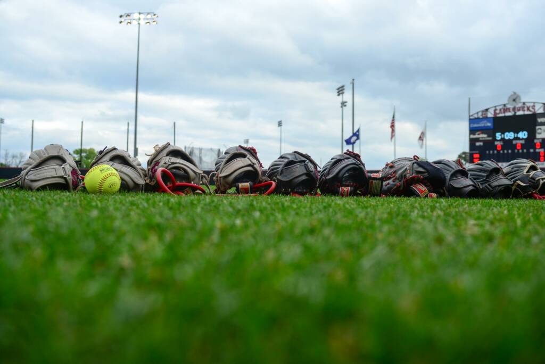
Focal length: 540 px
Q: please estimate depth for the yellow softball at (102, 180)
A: 1.464 m, roughly.
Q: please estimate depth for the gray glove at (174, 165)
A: 1.611 m, roughly.
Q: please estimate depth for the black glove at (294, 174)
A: 1.678 m, roughly.
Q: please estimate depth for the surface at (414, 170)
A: 1.690 m, roughly.
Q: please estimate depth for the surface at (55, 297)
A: 0.634 m, roughly.
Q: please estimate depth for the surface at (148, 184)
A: 1.653 m, roughly.
